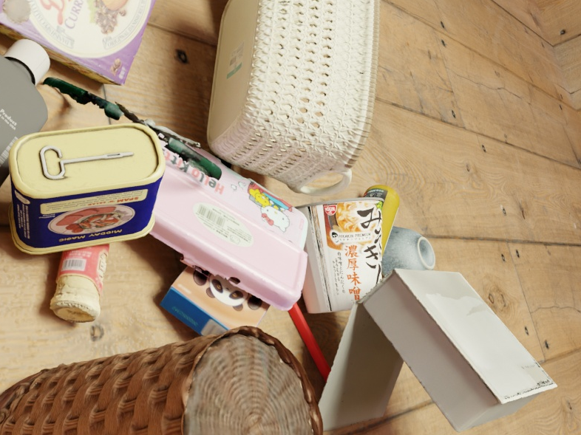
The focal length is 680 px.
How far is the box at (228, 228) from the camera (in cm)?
67.3
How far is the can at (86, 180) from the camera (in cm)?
52.1
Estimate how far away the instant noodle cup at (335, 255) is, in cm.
79.7
